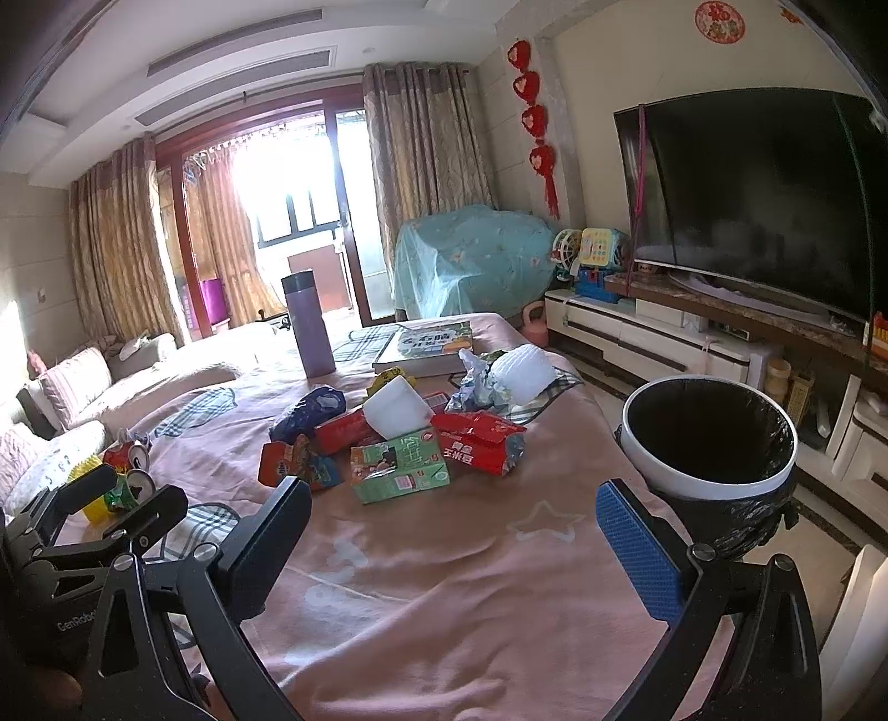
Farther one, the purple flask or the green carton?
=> purple flask
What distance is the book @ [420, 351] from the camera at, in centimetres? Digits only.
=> 54.5
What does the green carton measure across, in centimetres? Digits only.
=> 5.1
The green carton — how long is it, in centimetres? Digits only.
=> 8.3
